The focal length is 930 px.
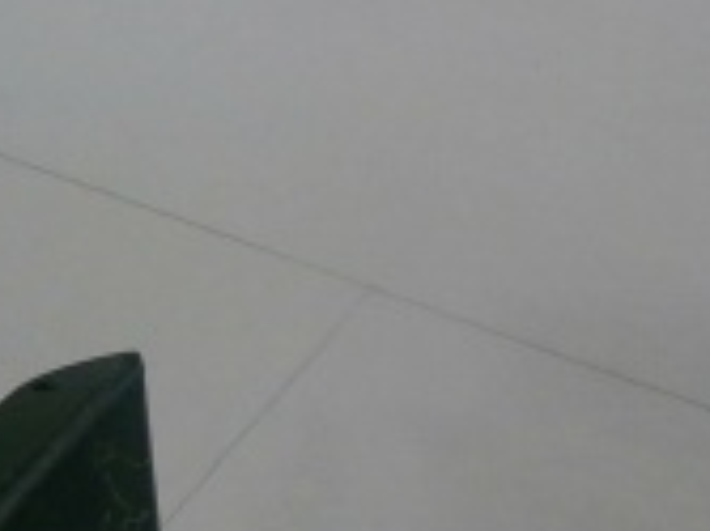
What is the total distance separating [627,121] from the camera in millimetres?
215

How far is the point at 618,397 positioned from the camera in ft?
0.53

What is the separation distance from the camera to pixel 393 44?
26.2cm

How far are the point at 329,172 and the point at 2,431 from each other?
5.94 inches

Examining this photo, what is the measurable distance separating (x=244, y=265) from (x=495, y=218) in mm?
56

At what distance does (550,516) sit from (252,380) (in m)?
0.07

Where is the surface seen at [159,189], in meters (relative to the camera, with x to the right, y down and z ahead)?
(-0.047, -0.018, 0.236)

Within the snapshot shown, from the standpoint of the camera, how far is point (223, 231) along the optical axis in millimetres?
219

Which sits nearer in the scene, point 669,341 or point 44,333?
point 669,341

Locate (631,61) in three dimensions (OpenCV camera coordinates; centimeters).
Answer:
(7.0, -5.1, 23.2)

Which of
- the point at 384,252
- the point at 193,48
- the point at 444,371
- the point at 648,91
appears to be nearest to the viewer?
the point at 444,371

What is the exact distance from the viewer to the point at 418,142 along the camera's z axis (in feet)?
0.74

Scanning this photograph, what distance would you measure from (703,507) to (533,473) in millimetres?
28

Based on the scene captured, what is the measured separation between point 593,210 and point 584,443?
0.06m

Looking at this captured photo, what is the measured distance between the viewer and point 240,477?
0.547ft

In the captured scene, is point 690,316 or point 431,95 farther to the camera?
point 431,95

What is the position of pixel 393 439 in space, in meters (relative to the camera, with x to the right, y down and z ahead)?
(0.007, 0.032, 0.165)

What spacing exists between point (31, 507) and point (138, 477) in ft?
0.07

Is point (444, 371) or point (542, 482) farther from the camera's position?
point (444, 371)

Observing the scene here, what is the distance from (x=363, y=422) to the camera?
0.555 ft

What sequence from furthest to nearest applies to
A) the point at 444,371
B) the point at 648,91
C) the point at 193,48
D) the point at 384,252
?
the point at 193,48, the point at 648,91, the point at 384,252, the point at 444,371

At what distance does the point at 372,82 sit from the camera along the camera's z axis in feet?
0.82

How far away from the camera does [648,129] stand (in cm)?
21.2
